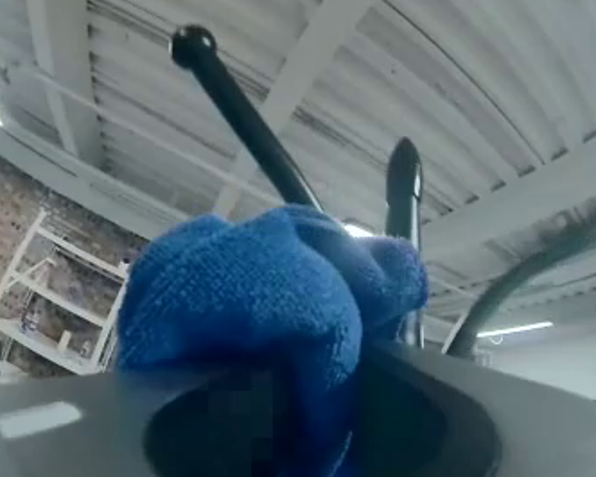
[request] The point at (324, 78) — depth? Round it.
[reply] 54 inches
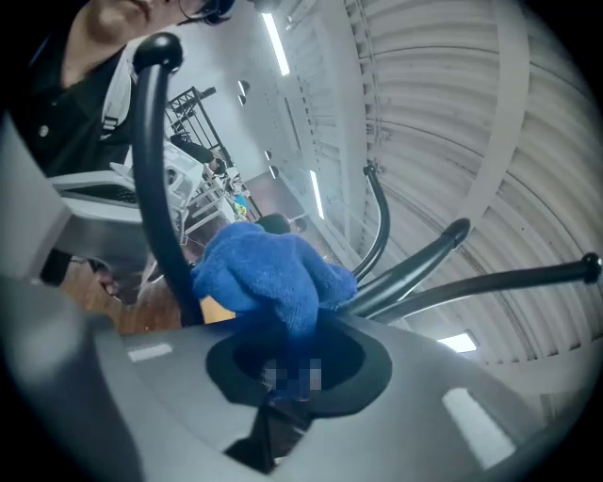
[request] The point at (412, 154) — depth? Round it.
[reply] 45 inches
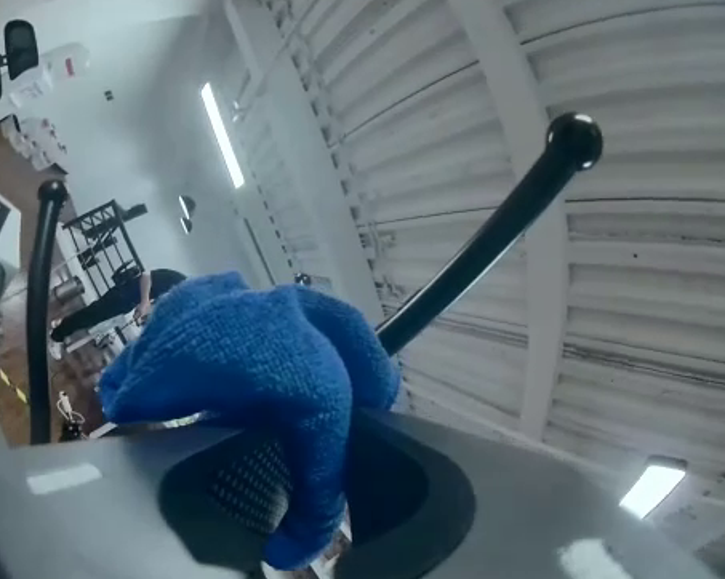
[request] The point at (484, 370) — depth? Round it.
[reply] 73 inches
